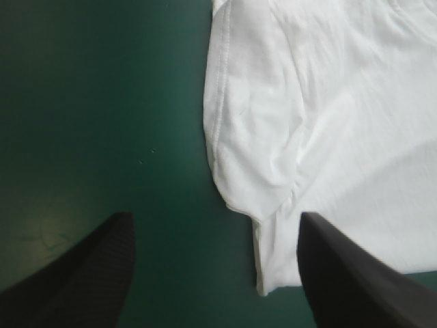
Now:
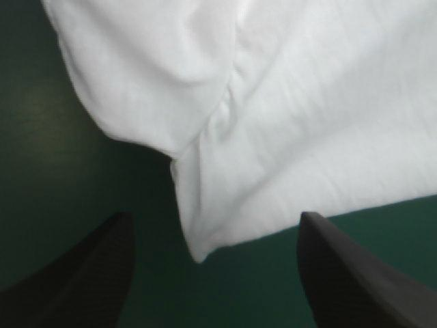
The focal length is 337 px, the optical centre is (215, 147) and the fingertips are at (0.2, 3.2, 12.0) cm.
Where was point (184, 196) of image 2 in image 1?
[263, 246]
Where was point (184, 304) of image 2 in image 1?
out of view
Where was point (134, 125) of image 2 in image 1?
[245, 203]
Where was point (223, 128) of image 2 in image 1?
[288, 210]
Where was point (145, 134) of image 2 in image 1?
[250, 209]
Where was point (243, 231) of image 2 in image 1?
[292, 276]
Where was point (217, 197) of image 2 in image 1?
[281, 248]
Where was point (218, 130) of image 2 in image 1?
[285, 211]
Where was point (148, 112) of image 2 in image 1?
[253, 198]
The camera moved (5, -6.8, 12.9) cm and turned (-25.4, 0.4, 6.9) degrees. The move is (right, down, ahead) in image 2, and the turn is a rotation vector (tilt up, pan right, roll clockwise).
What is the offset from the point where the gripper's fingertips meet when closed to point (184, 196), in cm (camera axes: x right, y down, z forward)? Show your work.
Match in image 1: (263, 246)
Lens distortion: small
Corrected for the turn = (263, 246) rotated by (25.4, -0.4, -6.9) degrees = (262, 88)
Parallax in y = 88 − 196 = -108 px
Pixels from centre = 88 − 147 = -59 px
Depth = (focal length × move down − pixels from centre × move ahead) / parallax = (337 × (-6.8) − (-59) × 12.9) / (-108) = (-2291.6 − (-761.1)) / (-108) = -1530.5 / (-108) = 14.2 cm
Right of the camera = (x − centre x) × depth / focal length = (184 − 215) × 14.2 / 337 = -1.3 cm
Down from the camera = (y − centre y) × depth / focal length = (196 − 147) × 14.2 / 337 = 2.1 cm
From the fingertips = (right, down, depth) − fingertips = (-1.3, 2.1, 14.2) − (0.2, 3.2, 12.0) = (-1.5, -1.1, 2.2) cm
Between the fingers? no
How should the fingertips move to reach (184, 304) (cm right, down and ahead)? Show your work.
Match in image 1: out of view, so can't triangulate
Estimated depth ≈ 18.0 cm
Right of the camera = (x − centre x) × depth / focal length = (184 − 215) × 18.0 / 337 = -1.7 cm
Down from the camera = (y − centre y) × depth / focal length = (304 − 147) × 18.0 / 337 = 8.4 cm
From the fingertips = (right, down, depth) − fingertips = (-1.7, 8.4, 18.0) − (0.2, 3.2, 12.0) = (-1.9, 5.2, 6.0) cm
Between the fingers? no
